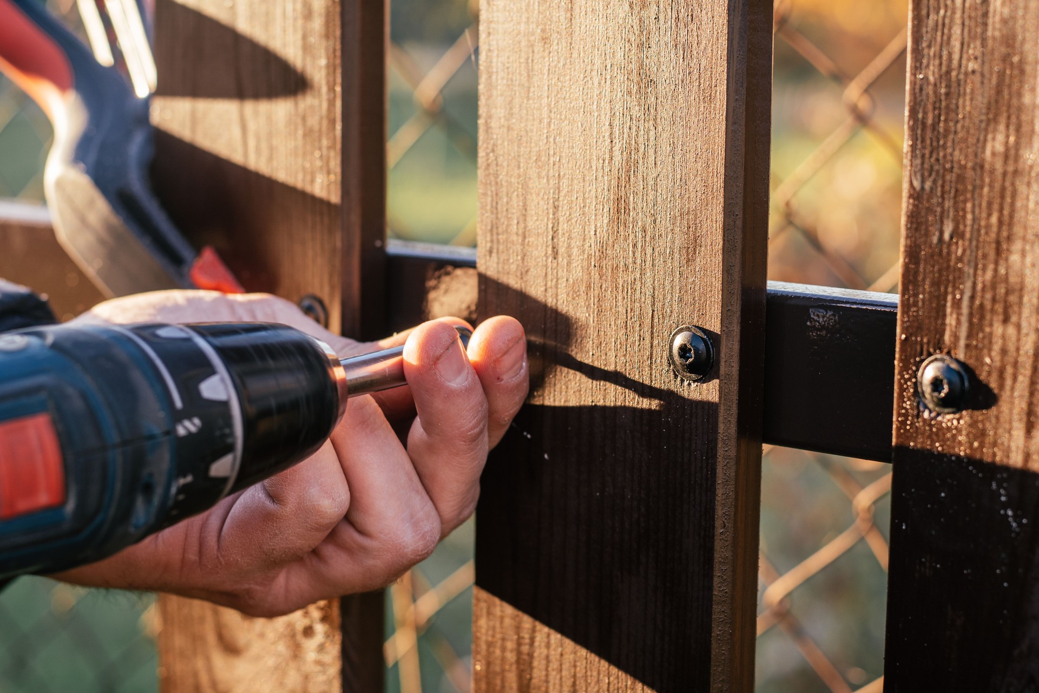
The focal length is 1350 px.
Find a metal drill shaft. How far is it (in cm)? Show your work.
Location: (381, 368)
Edges: (346, 381), (472, 333)
Apparent size = sqrt((472 - 346)^2 + (381 - 333)^2) = 135 px
Physical size ≈ 4.5 cm
Depth = focal length * physical size / apparent size = 1350 * 4.5 / 135 = 45.0 cm
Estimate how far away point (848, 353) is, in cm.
44.3
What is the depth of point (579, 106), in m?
0.47
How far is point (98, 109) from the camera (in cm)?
64.0
